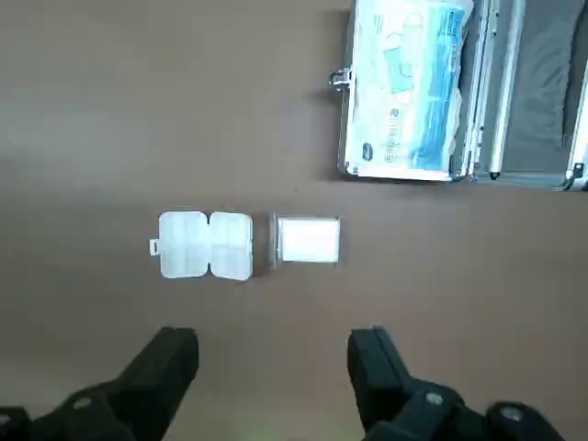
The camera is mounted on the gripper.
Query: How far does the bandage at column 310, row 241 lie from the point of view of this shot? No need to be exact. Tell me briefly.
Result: The camera is separated from the bandage at column 310, row 241 by 58 centimeters.
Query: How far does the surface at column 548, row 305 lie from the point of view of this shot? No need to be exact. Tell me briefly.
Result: The camera is separated from the surface at column 548, row 305 by 61 centimeters.
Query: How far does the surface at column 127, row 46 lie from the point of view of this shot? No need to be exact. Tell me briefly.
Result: The camera is separated from the surface at column 127, row 46 by 55 centimeters.
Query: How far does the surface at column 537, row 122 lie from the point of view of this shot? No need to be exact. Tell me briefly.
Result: The camera is separated from the surface at column 537, row 122 by 38 centimeters.
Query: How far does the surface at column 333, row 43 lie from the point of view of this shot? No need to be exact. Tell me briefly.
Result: The camera is separated from the surface at column 333, row 43 by 55 centimeters.
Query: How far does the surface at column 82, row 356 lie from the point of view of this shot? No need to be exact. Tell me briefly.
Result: The camera is separated from the surface at column 82, row 356 by 64 centimeters.
